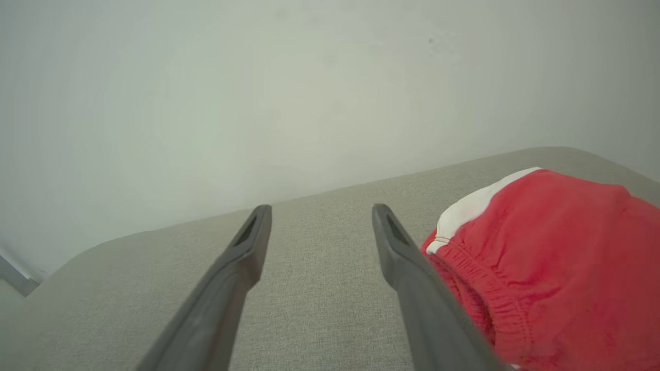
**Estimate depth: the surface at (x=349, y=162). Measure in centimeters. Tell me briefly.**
The camera sees the surface at (x=349, y=162) at a depth of 60.1 cm.

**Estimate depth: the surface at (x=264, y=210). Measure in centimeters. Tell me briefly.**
The camera sees the surface at (x=264, y=210) at a depth of 9.9 cm.

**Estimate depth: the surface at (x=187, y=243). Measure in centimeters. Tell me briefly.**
The camera sees the surface at (x=187, y=243) at a depth of 40.4 cm.

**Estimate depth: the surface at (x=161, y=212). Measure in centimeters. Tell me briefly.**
The camera sees the surface at (x=161, y=212) at a depth of 69.0 cm.

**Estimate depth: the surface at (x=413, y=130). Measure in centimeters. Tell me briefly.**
The camera sees the surface at (x=413, y=130) at a depth of 56.1 cm.

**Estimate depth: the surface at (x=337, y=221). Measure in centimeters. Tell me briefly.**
The camera sees the surface at (x=337, y=221) at a depth of 35.3 cm.

